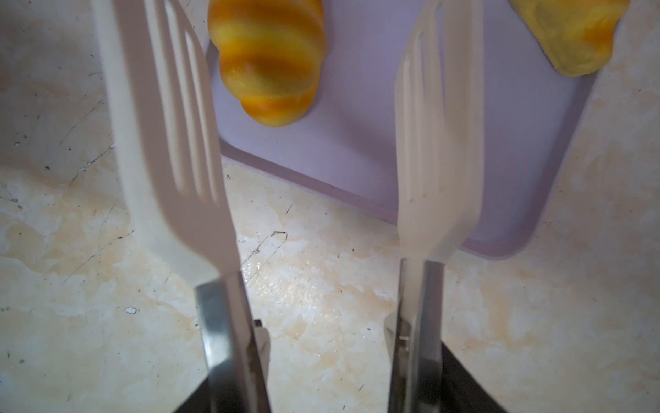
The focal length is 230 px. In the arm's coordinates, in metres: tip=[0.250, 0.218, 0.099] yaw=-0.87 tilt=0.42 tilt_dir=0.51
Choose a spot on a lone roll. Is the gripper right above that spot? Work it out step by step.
Lone roll: pixel (267, 64)
Spot straight below the gripper: (322, 263)
Offset right in the picture ≈ -0.032 m
Offset up in the picture ≈ 0.120 m
Picture right, in the arm's axes = (cos(yaw), sin(yaw)) = (cos(-0.87), sin(-0.87)) = (0.645, -0.764)
Picture up, in the arm's axes = (-sin(yaw), cos(yaw)) = (0.764, 0.645)
Move = offset right × picture right + offset up × picture up = -0.032 × (0.645, -0.764) + 0.120 × (0.764, 0.645) = (0.071, 0.102) m
New position = tip + move = (0.250, 0.218) + (0.071, 0.102) = (0.321, 0.320) m
Length of the move = √(0.071² + 0.102²) = 0.124 m
Lined up (within 0.02 m)? 0.124 ≥ 0.02, so no
